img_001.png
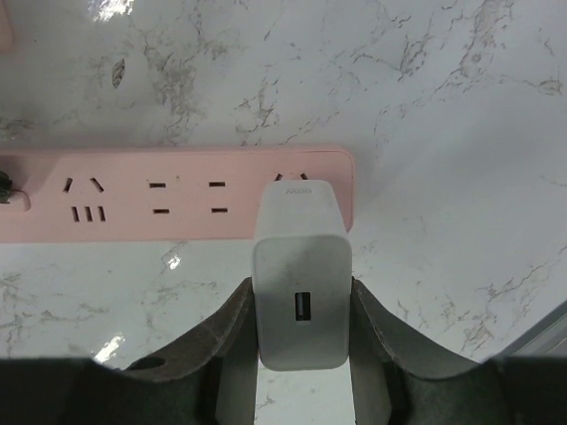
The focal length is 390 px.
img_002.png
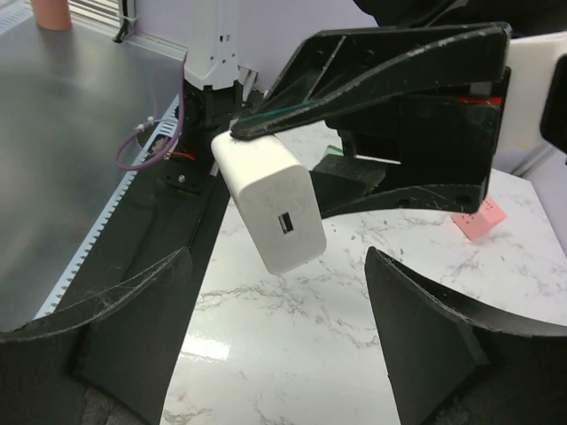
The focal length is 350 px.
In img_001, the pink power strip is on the left.
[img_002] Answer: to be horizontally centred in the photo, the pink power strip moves left.
